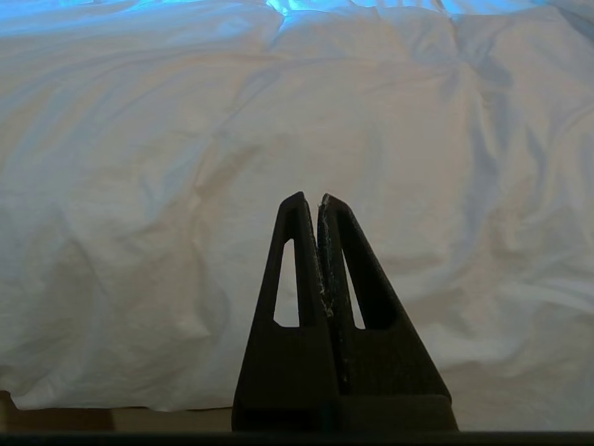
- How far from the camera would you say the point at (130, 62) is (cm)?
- roughly 54.0 cm
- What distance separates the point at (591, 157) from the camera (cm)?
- roughly 43.2 cm
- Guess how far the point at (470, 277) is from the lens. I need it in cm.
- roughly 40.7 cm
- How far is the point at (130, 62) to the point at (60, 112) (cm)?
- roughly 12.3 cm
